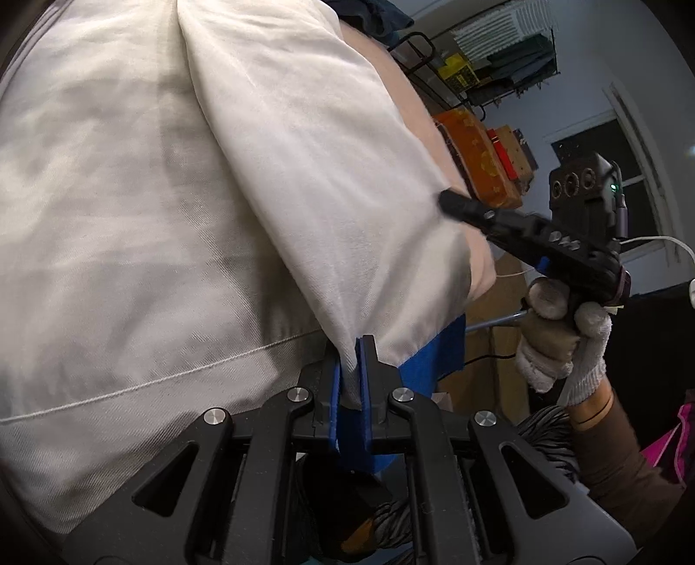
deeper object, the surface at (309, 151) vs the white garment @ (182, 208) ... The surface at (309, 151).
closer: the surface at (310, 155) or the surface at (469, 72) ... The surface at (310, 155).
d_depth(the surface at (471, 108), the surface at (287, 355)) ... 216.3 cm.
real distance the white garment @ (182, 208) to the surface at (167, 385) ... 7.4 cm.
